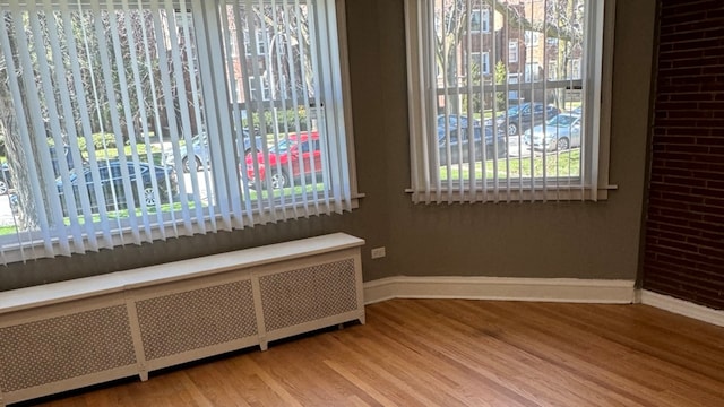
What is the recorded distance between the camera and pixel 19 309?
2.53 metres

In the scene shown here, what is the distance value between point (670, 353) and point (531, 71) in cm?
182

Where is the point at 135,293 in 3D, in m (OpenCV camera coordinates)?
(-1.21, 0.48, 2.77)

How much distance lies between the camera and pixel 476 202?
362 centimetres

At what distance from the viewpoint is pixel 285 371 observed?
114 inches

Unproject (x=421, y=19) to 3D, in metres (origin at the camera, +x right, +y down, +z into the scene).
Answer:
(0.39, -1.22, 3.42)

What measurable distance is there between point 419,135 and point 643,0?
5.11 ft

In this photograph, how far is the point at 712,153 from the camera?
3002mm

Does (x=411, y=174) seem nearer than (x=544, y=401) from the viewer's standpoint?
No

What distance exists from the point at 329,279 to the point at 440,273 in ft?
3.10

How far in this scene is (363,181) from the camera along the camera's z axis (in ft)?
12.0

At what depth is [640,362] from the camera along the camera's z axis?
108 inches

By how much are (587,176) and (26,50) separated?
3321 millimetres

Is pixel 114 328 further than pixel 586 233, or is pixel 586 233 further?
pixel 586 233

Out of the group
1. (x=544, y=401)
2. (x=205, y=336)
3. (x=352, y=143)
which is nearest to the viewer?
(x=544, y=401)

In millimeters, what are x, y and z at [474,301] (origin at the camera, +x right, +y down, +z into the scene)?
(808, 702, 3707)

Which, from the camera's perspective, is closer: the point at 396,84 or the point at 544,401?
the point at 544,401

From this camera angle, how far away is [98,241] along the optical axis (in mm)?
2953

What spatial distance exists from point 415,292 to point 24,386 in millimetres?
2460

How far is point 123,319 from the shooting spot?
9.07 feet

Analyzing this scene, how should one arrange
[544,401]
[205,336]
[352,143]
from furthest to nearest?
[352,143] → [205,336] → [544,401]

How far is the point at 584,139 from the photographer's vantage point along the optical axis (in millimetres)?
3314

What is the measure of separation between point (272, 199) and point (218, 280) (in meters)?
0.65
